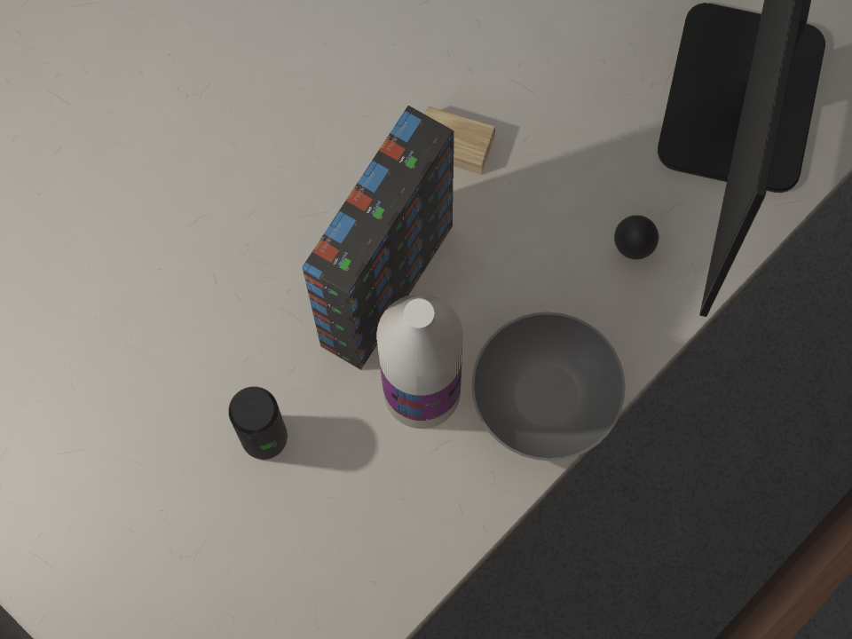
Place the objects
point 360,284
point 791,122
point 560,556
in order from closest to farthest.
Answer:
point 360,284, point 791,122, point 560,556

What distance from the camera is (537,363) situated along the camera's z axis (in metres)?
2.10

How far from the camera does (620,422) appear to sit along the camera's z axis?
112.82 inches

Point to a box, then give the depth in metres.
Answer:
[382, 236], 1.841 metres

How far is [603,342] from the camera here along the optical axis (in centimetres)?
206.9

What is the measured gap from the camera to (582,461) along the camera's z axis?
2.85 metres

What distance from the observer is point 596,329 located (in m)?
2.07

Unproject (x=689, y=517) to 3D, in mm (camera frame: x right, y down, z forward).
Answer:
(404, 304, 2823)

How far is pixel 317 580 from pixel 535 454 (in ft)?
0.92

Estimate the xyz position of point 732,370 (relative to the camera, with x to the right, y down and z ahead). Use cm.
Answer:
(48.1, 8.0, 288.8)

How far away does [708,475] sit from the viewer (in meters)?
2.84

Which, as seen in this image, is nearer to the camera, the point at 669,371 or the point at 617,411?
the point at 617,411

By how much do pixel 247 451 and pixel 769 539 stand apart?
3.484ft

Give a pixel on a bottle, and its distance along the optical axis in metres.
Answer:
[421, 359], 1.847 metres

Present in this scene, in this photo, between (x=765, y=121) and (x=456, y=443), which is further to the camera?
(x=456, y=443)

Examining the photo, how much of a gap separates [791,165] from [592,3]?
0.31m

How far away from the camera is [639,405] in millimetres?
2874

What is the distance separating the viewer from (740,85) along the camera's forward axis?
2.19 metres

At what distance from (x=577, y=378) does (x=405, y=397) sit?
240 mm
